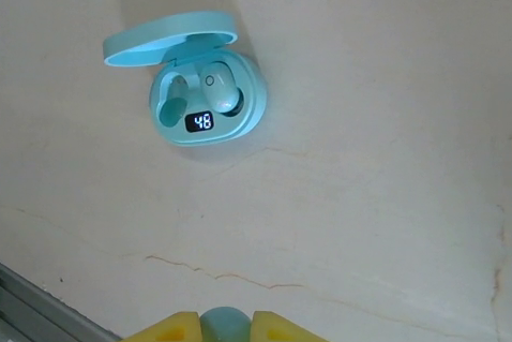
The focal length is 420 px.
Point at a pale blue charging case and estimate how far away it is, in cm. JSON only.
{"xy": [184, 57], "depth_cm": 18.8}
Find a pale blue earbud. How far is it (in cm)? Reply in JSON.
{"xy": [217, 84], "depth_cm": 17.7}
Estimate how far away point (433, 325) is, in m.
0.17
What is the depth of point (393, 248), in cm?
17.1
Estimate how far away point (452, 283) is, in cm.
16.1
